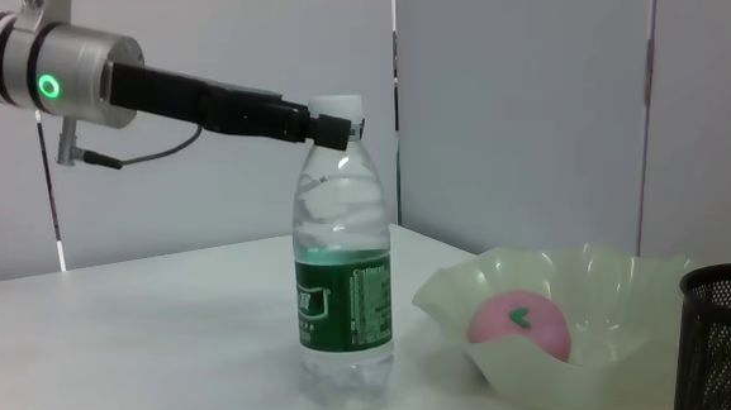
The estimate for the length of the bottle is 19.3 centimeters.
The estimated width of the bottle is 5.7 centimeters.
The camera is separated from the bottle by 44.6 centimeters.
